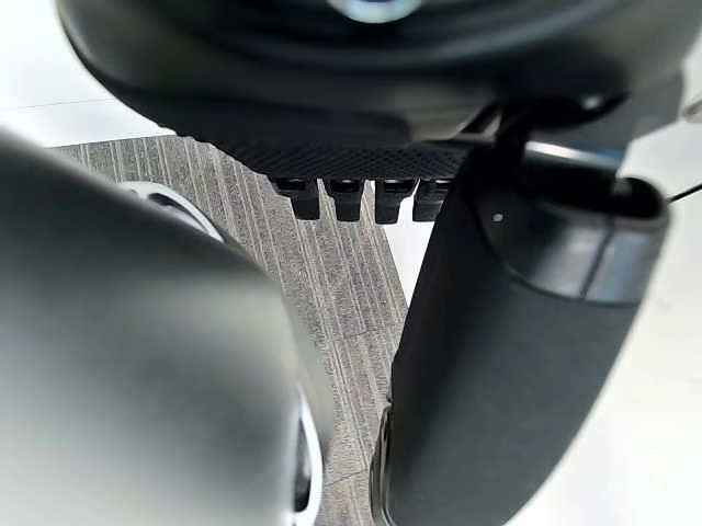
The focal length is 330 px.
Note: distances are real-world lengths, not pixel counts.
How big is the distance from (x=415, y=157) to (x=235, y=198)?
0.566 meters

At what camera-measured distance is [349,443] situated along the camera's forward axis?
1.719 feet

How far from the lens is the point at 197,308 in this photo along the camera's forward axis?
0.221 ft

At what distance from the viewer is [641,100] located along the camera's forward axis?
44mm

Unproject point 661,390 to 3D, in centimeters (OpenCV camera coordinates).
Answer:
(20.4, 7.8, 22.6)

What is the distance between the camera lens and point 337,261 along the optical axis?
58.9 cm

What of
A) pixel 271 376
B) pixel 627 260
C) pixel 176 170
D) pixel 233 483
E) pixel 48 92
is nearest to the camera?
pixel 627 260

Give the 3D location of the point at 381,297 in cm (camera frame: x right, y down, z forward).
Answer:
(2.5, 3.4, 59.2)

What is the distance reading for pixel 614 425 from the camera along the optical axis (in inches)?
10.43

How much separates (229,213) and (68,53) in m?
0.273

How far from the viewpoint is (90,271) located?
5.0 centimetres

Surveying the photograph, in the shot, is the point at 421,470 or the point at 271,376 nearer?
the point at 421,470

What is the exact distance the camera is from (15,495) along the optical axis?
0.121 feet

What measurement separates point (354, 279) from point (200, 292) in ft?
1.696

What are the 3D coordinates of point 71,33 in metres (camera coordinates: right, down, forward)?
(-0.043, -0.036, 0.046)

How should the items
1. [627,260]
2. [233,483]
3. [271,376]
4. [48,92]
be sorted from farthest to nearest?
1. [48,92]
2. [271,376]
3. [233,483]
4. [627,260]

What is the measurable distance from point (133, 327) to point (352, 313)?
524 mm

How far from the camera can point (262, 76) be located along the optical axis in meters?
0.044

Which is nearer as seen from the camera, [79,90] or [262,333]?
[262,333]

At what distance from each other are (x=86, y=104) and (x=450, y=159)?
2.072 feet

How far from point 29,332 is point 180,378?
0.073 feet

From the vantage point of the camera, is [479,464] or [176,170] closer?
[479,464]

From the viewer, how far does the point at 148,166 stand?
54.7 centimetres
